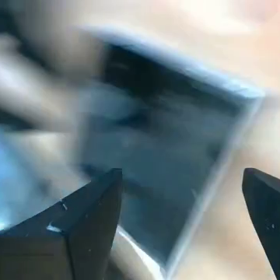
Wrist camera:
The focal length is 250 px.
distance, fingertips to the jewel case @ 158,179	7 centimeters
